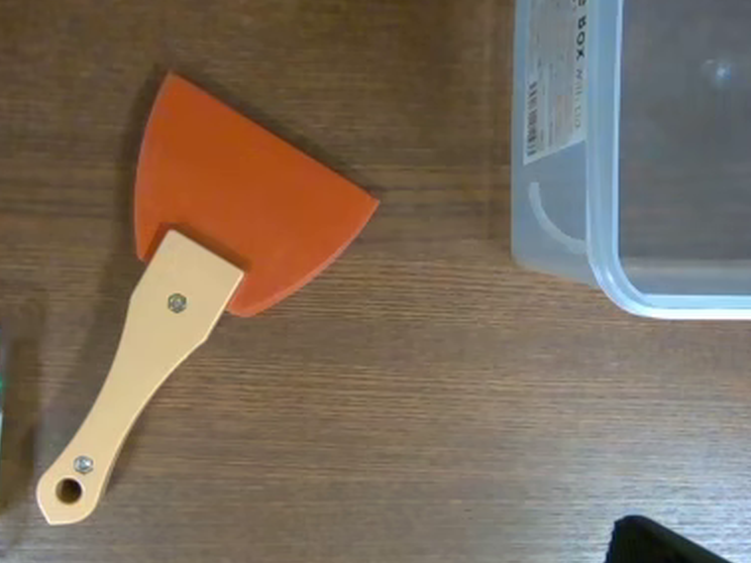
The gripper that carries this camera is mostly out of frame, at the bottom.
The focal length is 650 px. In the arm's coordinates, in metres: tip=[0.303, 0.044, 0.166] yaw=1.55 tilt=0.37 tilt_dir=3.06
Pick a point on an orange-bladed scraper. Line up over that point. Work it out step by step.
Orange-bladed scraper: at (252, 217)
Going straight down, the gripper lands at: (292, 368)
Error right in the image ~ -0.016 m
Error up in the image ~ 0.063 m
Image right, in the arm's axes = (cos(yaw), sin(yaw)) = (cos(1.55), sin(1.55)) = (0.021, 1.000)
Image up, in the arm's axes = (-sin(yaw), cos(yaw)) = (-1.000, 0.021)
Move = error right * image right + error up * image up = -0.016 * (0.021, 1.000) + 0.063 * (-1.000, 0.021) = (-0.063, -0.015) m
New position = tip + move = (0.303, 0.044) + (-0.063, -0.015) = (0.240, 0.029) m
Length of the move = sqrt((-0.063)**2 + (-0.015)**2) = 0.065 m
Lined up already (within 0.02 m)? 0.065 >= 0.02, so no
